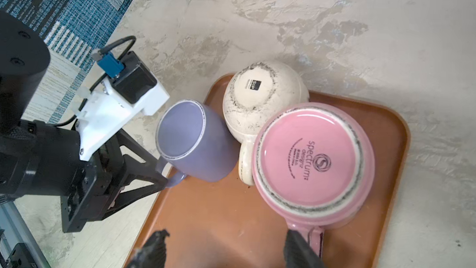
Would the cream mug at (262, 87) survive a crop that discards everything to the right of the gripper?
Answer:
no
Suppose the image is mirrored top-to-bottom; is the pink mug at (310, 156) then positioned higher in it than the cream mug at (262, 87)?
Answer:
yes
